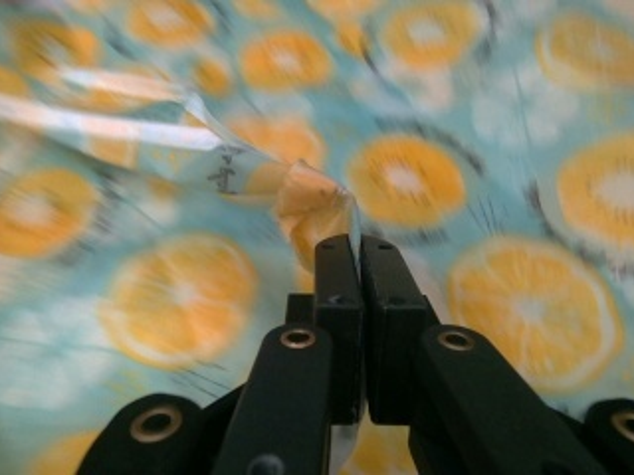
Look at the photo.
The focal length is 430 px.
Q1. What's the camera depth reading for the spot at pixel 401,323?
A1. ~7.5 centimetres

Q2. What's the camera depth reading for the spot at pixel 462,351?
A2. ~6.8 centimetres

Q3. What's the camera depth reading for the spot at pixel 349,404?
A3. ~8.0 centimetres

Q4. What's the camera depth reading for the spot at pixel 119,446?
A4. ~5.4 centimetres

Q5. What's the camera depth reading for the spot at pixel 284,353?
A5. ~6.7 centimetres

